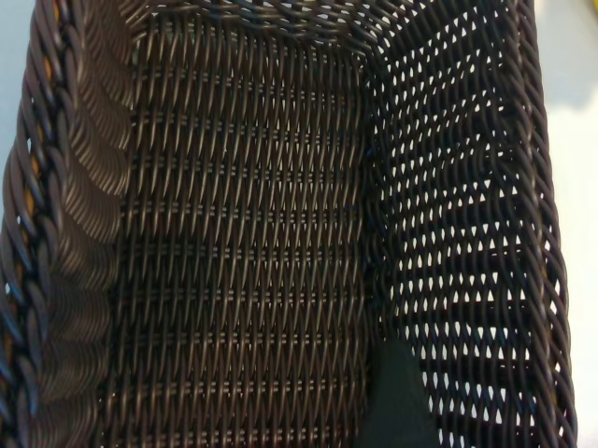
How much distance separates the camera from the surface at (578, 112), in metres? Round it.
I'd say 0.34 m.
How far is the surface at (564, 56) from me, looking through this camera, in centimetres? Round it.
The surface at (564, 56) sits about 35 cm away.
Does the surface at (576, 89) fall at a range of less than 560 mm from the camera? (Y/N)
Y
